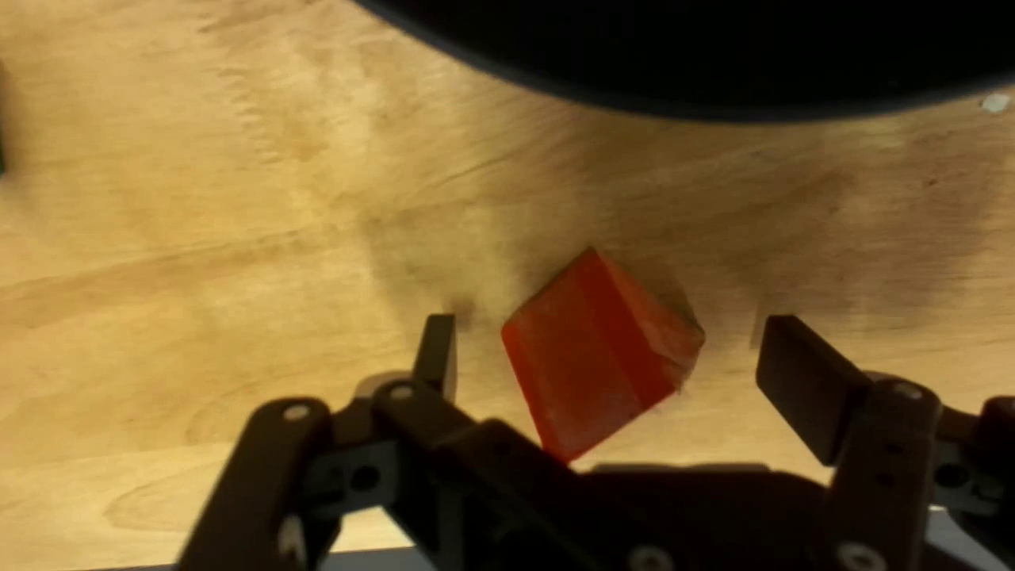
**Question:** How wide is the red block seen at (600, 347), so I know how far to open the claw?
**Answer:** Around 43 mm, I'd say.

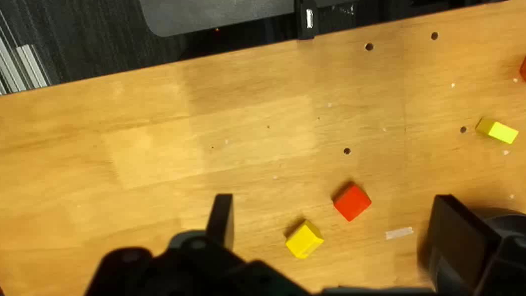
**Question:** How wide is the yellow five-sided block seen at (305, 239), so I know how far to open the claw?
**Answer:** Around 48 mm, I'd say.

